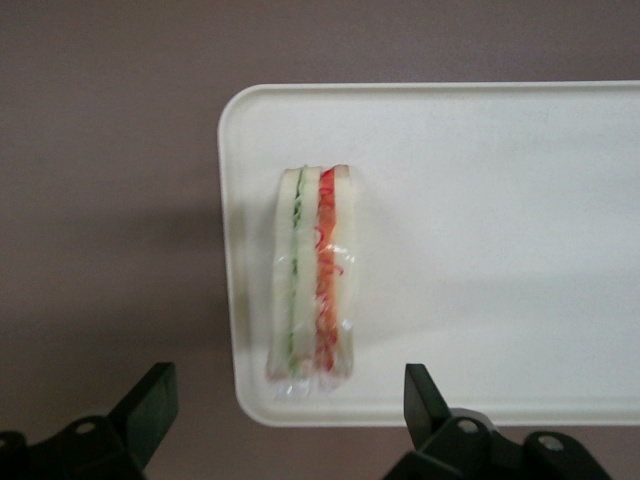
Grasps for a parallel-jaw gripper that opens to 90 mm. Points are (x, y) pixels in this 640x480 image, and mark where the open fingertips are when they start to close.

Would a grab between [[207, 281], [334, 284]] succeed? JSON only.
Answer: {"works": false, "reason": "finger_hits_object"}

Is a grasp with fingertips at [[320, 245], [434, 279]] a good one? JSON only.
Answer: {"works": false, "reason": "slips"}

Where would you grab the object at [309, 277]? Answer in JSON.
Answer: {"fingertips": [[251, 282], [373, 298]]}

